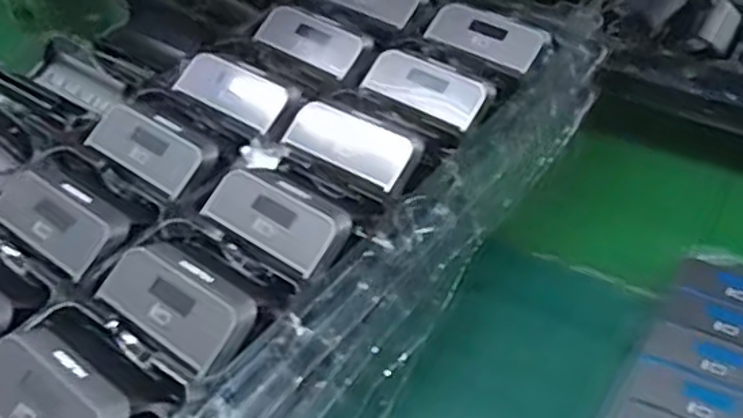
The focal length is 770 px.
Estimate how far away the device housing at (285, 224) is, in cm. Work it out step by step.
Edges: (221, 180), (338, 253)
Physical size ≈ 6.6 cm
Apparent size = √((338 − 221)² + (253 − 180)²) = 138 px
Depth = focal length × physical size / apparent size = 770 × 6.6 / 138 = 36.8 cm
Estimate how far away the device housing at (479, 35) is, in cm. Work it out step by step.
Edges: (436, 15), (538, 55)
Physical size ≈ 6.6 cm
Apparent size = √((538 − 436)² + (55 − 15)²) = 110 px
Depth = focal length × physical size / apparent size = 770 × 6.6 / 110 = 46.2 cm
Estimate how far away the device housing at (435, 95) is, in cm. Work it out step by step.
Edges: (373, 63), (480, 110)
Physical size ≈ 6.5 cm
Apparent size = √((480 − 373)² + (110 − 63)²) = 117 px
Depth = focal length × physical size / apparent size = 770 × 6.5 / 117 = 42.8 cm
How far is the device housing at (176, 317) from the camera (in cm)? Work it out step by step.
Edges: (120, 255), (239, 348)
Physical size ≈ 6.5 cm
Apparent size = √((239 − 120)² + (348 − 255)²) = 151 px
Depth = focal length × physical size / apparent size = 770 × 6.5 / 151 = 33.1 cm
